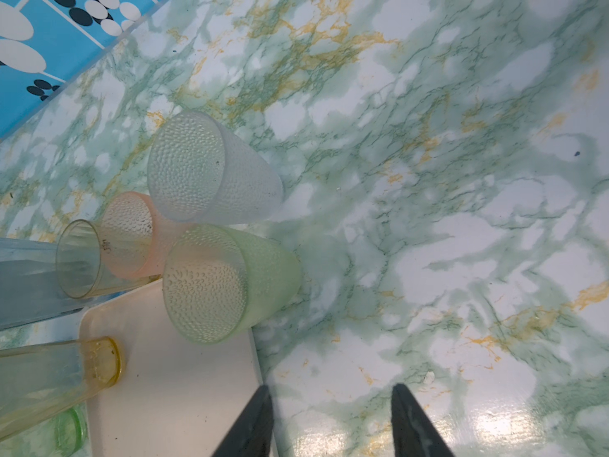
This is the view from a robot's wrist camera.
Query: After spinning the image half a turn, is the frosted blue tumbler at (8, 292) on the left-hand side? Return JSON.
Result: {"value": "no"}
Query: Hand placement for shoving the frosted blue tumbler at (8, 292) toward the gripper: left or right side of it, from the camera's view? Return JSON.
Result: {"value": "left"}
